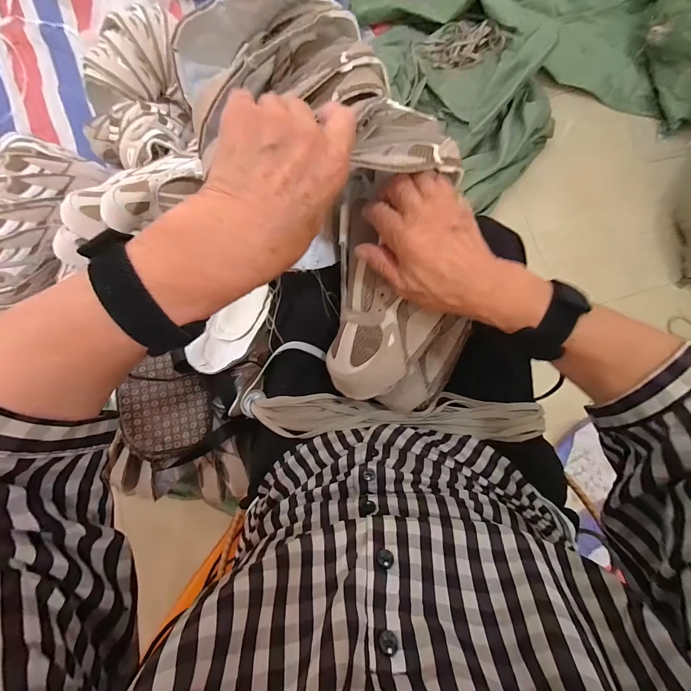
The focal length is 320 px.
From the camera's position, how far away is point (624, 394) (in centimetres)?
22.8

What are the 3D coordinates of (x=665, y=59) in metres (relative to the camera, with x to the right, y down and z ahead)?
(0.867, -0.777, 0.868)

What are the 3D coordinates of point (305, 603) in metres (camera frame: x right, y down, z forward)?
(-0.025, 0.164, 0.204)

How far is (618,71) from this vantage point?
0.903 metres

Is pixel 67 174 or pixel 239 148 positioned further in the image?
pixel 67 174

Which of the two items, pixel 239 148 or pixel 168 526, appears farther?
pixel 168 526

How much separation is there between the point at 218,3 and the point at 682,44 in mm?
1205

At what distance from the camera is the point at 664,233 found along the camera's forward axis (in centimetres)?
85.9

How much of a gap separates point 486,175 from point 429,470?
81.3 centimetres

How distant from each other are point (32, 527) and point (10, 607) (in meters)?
0.035

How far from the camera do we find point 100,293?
0.157 meters

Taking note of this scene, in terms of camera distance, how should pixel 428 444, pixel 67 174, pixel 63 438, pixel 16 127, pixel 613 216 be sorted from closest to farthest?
1. pixel 63 438
2. pixel 428 444
3. pixel 67 174
4. pixel 613 216
5. pixel 16 127

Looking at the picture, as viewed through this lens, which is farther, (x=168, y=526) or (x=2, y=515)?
(x=168, y=526)

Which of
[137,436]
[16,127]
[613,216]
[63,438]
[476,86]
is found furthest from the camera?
[16,127]

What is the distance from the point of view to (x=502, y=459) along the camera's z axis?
34.0 cm

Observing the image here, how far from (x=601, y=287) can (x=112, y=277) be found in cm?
125.9

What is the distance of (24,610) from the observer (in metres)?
0.150

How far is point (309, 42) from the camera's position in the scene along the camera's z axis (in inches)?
13.94

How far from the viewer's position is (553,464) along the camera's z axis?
386 mm

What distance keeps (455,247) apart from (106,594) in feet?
1.082

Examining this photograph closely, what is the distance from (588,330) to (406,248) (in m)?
0.146

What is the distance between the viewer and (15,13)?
112.0 cm

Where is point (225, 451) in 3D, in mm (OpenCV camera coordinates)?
(-244, 216, 652)
